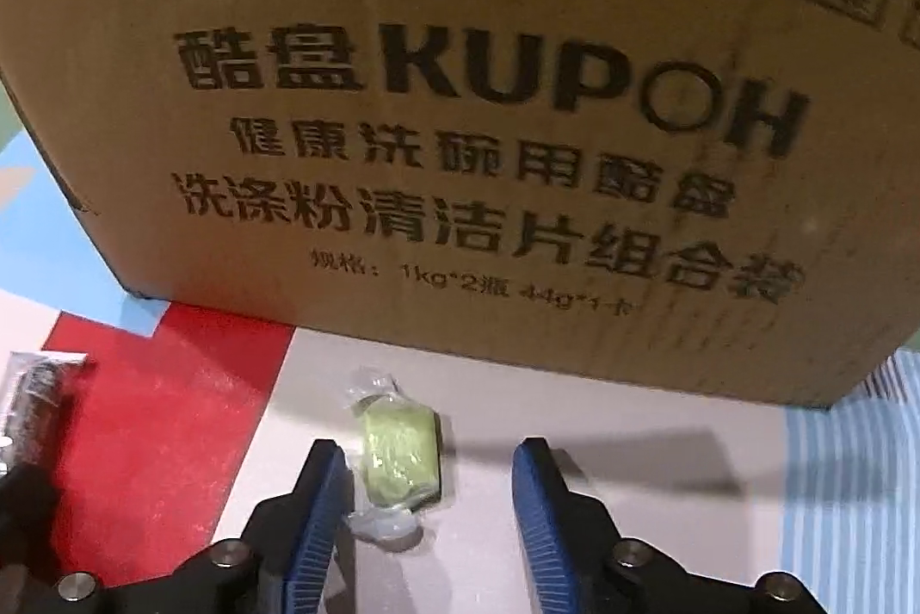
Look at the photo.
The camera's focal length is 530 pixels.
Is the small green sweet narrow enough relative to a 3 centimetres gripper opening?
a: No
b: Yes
b
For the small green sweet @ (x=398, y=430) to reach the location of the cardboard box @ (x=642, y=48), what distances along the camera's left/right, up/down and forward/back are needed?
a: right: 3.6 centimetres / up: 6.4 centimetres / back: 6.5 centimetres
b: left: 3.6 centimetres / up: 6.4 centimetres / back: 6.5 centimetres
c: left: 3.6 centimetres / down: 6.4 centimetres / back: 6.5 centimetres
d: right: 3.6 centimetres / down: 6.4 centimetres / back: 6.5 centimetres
a
